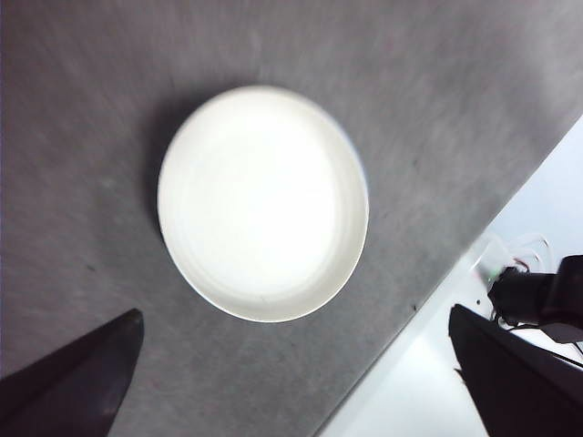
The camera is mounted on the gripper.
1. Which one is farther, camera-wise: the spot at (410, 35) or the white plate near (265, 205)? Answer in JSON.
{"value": "spot at (410, 35)"}
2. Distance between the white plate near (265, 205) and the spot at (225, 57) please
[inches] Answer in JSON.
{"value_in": 5.6}
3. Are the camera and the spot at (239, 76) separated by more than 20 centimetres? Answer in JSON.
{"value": true}
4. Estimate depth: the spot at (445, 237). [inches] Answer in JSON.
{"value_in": 19.4}
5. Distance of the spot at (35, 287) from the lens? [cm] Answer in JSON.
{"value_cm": 31.5}
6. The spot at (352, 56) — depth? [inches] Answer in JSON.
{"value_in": 17.5}
